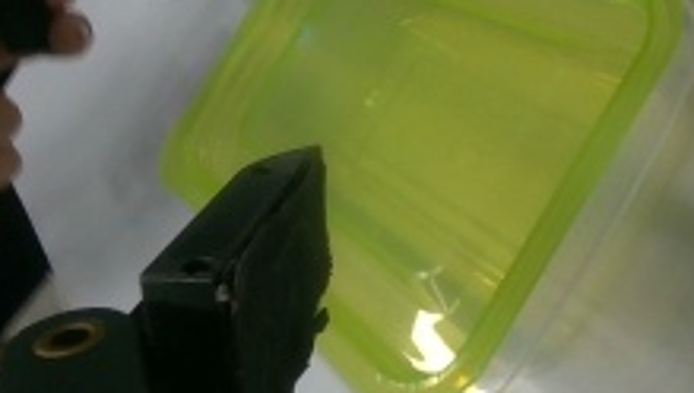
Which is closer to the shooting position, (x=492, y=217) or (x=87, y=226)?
(x=492, y=217)

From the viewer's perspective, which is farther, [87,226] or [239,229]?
[87,226]

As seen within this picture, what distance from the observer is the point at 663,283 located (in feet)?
0.51

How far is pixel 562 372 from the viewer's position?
6.62 inches

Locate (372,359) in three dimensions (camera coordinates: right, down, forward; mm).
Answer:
(6, 35, 153)

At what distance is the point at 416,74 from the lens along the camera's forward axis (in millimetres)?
238

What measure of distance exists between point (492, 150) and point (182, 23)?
23.9cm

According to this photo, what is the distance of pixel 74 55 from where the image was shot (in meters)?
0.29

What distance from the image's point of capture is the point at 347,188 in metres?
0.24

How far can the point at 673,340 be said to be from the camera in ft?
0.49

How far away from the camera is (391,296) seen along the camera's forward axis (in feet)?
0.71

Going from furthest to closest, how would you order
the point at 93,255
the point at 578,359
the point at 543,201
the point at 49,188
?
the point at 49,188 → the point at 93,255 → the point at 543,201 → the point at 578,359

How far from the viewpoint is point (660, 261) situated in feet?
0.52

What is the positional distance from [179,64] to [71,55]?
0.09m

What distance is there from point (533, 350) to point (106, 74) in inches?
13.31

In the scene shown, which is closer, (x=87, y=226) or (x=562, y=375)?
(x=562, y=375)

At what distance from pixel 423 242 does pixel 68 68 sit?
1.137 ft

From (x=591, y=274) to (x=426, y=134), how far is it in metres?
0.08

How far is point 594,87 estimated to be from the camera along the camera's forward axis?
18.8 centimetres

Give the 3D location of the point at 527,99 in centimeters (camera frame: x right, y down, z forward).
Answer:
(5.5, -2.9, 20.3)

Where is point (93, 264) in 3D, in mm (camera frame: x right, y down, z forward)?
(-118, 32, 358)

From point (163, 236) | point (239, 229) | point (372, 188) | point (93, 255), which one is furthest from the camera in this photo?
point (93, 255)

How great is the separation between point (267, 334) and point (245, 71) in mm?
160
